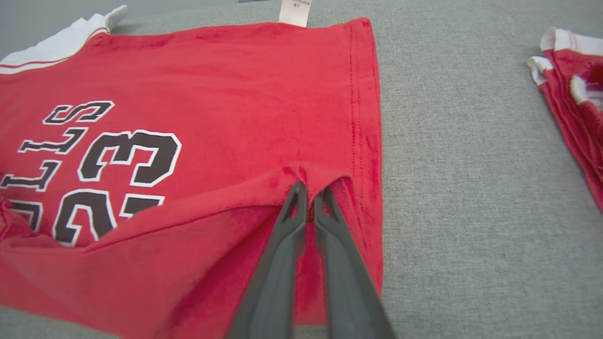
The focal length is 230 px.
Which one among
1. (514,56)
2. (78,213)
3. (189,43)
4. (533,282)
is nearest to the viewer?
(533,282)

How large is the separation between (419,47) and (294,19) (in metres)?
0.115

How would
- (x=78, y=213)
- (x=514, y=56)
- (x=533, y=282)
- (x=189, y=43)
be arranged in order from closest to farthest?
1. (x=533, y=282)
2. (x=78, y=213)
3. (x=514, y=56)
4. (x=189, y=43)

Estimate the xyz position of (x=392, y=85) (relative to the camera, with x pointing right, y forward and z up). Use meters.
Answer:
(0.072, 0.180, 0.064)

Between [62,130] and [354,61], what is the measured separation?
25.3 centimetres

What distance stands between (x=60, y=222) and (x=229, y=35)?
20.2 centimetres

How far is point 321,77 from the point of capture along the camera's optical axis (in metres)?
0.186

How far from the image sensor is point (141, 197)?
0.154 metres

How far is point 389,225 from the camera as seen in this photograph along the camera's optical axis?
13.7cm

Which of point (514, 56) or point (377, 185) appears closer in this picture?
point (377, 185)

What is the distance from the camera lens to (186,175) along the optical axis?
0.518 feet

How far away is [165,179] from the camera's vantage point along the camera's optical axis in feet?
0.519

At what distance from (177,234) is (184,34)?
7.94 inches

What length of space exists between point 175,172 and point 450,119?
196 millimetres

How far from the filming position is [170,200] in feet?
0.499

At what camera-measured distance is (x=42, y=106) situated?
209 millimetres

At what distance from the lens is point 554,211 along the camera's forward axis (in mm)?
131

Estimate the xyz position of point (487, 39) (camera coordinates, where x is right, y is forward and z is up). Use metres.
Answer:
(0.165, 0.197, 0.113)

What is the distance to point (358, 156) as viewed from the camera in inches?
5.93

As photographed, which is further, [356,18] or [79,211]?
[356,18]

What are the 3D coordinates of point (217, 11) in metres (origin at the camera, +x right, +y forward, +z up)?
(-0.094, 0.261, 0.179)

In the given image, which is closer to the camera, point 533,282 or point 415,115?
point 533,282

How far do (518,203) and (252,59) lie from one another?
21.9 centimetres
